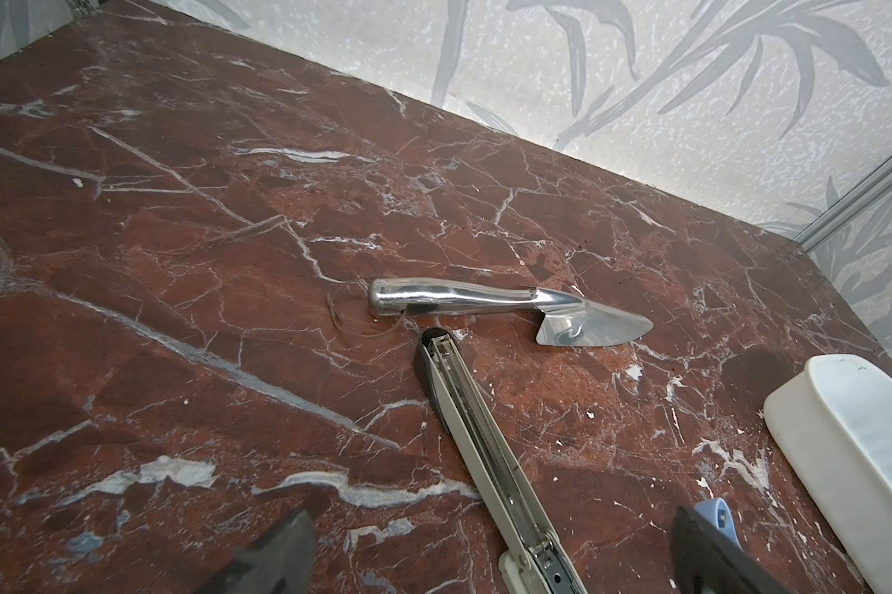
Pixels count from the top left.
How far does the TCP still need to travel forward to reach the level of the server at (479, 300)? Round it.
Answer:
About 0.20 meters along the axis.
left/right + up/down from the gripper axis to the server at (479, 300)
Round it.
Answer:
It's 0.01 meters left and 0.03 meters down.
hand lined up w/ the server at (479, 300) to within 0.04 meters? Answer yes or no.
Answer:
yes
